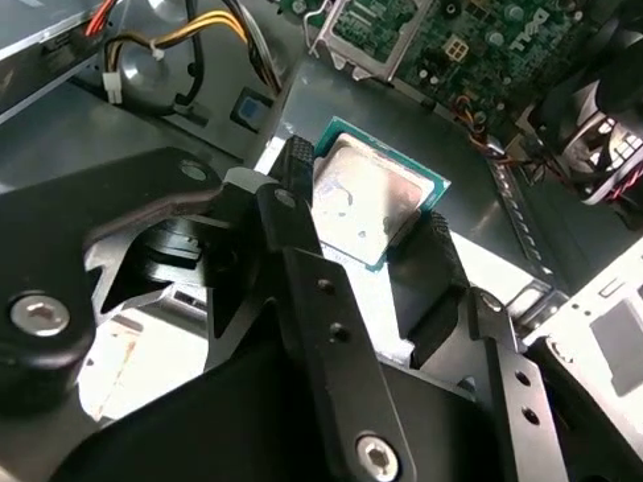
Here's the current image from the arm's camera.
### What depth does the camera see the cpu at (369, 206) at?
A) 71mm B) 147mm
B

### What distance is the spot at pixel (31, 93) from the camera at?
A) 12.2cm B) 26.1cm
B

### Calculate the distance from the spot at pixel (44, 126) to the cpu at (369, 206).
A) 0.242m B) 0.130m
A

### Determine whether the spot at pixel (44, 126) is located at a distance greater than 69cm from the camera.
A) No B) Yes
A

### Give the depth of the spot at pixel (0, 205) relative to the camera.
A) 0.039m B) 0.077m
B

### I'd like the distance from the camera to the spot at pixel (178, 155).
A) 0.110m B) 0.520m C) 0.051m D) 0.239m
A

